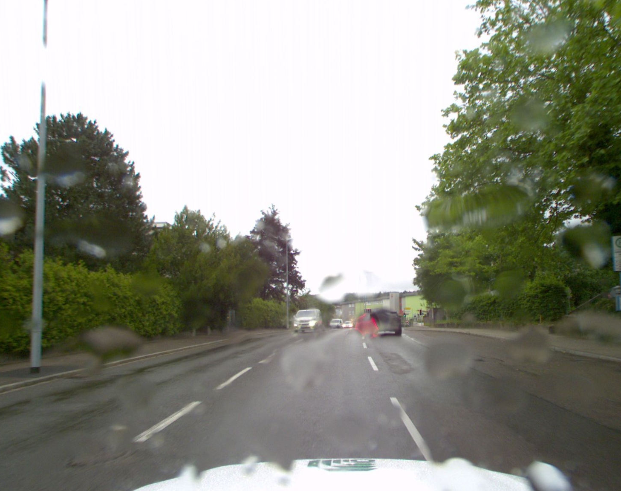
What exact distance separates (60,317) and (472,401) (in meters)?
13.9

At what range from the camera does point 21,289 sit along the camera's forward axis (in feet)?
43.0

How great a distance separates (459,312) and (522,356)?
21.0 meters

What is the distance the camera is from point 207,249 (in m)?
25.3

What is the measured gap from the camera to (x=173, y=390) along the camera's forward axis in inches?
309

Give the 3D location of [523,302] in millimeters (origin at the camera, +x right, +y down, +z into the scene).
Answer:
(11595, 3044, 21515)

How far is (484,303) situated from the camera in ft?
87.4

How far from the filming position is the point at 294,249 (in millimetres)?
55318

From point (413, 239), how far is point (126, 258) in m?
29.1

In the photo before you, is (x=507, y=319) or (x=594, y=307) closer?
(x=594, y=307)

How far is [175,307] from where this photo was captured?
23815 millimetres

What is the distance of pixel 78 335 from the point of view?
15.7m

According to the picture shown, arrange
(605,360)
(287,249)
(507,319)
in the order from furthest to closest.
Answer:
1. (287,249)
2. (507,319)
3. (605,360)

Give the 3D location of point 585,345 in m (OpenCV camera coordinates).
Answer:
(9.25, 3.27, 12.98)

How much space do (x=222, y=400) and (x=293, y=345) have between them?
11.1 m

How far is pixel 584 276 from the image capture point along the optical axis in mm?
34988

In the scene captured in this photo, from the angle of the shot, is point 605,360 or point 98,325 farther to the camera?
point 98,325

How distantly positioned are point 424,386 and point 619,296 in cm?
922

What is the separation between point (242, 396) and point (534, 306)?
18190 mm

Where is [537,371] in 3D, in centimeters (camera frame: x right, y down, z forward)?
(539, 292, 917)

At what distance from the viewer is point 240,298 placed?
3188 cm

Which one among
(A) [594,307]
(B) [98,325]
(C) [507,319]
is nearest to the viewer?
(A) [594,307]
